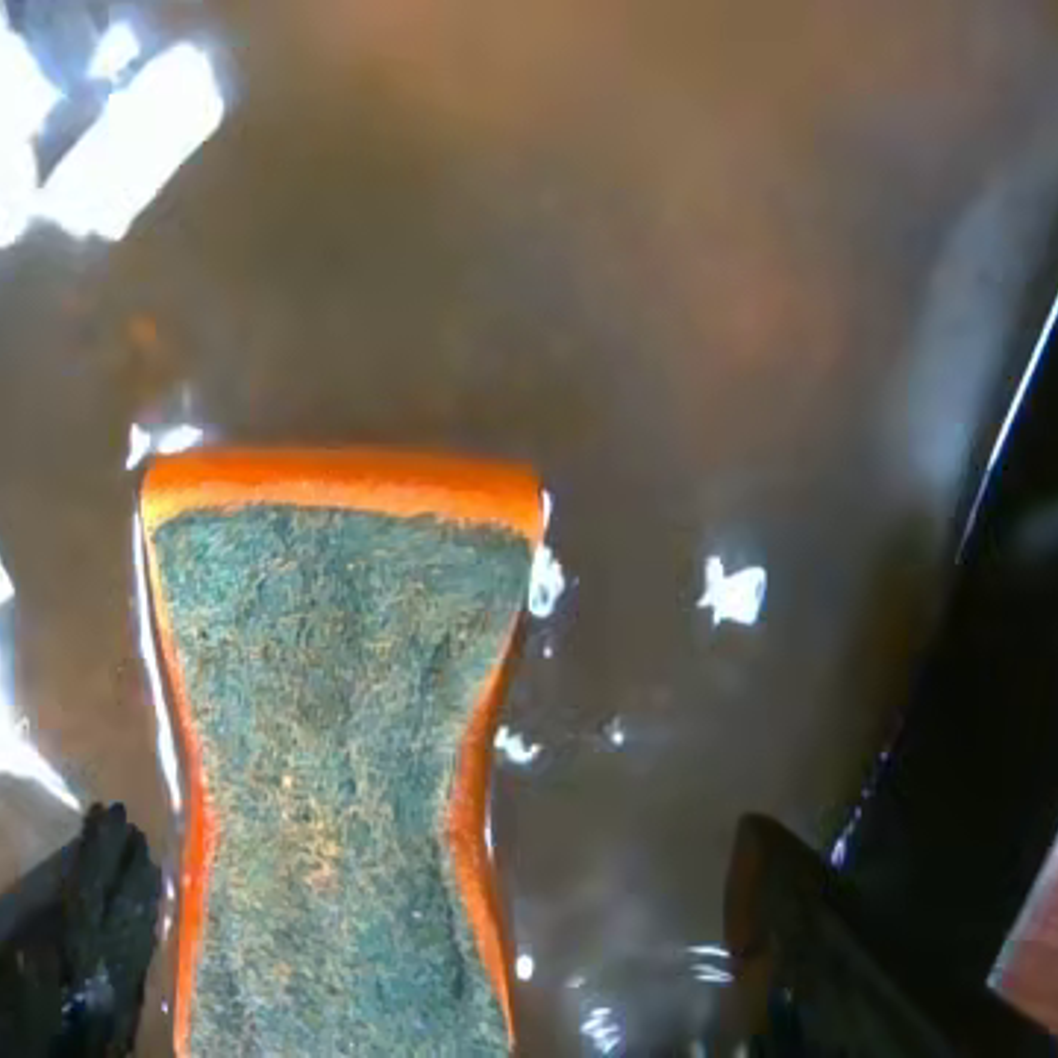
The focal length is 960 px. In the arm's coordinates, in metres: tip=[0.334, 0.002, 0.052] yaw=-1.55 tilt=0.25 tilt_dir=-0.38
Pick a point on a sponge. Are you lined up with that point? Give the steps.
Sponge: at (336, 556)
Going straight down, the gripper lands at: (397, 659)
Error right in the picture ≈ -0.009 m
Error up in the picture ≈ 0.025 m
Picture right, in the arm's axes = (cos(yaw), sin(yaw)) = (cos(-1.55), sin(-1.55)) = (0.021, -1.000)
Picture up, in the arm's axes = (-sin(yaw), cos(yaw)) = (1.000, 0.021)
Move = error right * picture right + error up * picture up = -0.009 * (0.021, -1.000) + 0.025 * (1.000, 0.021) = (0.025, 0.010) m
Target = tip + move = (0.334, 0.002) + (0.025, 0.010) = (0.359, 0.012) m
Length of the move = sqrt(0.025^2 + 0.010^2) = 0.027 m
Lined up (within 0.02 m)? 0.027 >= 0.02, so no
